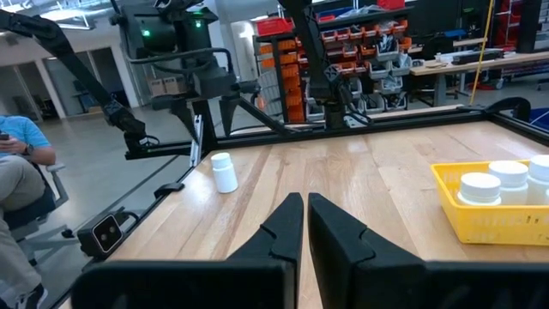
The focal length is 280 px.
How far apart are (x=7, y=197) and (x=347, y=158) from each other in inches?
65.84

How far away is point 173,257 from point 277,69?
2382mm

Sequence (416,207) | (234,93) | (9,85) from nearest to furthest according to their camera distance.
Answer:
(416,207) → (234,93) → (9,85)

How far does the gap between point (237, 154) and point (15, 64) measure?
5719mm

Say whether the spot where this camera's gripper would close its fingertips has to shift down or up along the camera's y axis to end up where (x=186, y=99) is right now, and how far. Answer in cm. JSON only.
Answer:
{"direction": "up", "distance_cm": 11.4}

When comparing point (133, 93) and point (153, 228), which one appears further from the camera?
point (133, 93)

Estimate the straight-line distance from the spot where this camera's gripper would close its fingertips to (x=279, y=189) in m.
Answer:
0.416

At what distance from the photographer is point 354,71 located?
87.55 inches

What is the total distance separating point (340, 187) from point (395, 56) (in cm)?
201.8

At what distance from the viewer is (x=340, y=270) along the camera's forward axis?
6.6 cm

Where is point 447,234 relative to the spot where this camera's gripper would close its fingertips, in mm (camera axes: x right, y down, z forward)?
(199, 77, 226)

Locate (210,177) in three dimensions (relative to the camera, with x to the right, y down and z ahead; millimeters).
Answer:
(-147, 49, 633)

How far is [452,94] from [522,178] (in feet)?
12.136

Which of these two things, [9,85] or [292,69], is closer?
[292,69]

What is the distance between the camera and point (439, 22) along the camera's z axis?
3.144 m

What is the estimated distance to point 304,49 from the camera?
2.124 ft

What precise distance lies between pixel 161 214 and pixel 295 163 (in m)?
0.294

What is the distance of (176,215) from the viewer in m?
0.492

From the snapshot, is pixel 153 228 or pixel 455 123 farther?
pixel 455 123

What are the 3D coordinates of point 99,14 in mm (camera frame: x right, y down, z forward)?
(-2869, -2317, 4506)

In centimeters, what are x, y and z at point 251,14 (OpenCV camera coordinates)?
(-34.7, -210.7, 412.2)

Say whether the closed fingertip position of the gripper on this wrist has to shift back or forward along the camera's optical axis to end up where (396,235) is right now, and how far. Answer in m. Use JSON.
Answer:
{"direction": "forward", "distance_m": 0.239}

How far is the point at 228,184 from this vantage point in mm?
539

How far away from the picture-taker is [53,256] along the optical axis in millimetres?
1737

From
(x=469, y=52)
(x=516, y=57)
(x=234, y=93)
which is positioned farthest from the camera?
(x=469, y=52)

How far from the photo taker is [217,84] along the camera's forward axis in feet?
1.475

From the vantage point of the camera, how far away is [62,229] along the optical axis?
196.6 cm
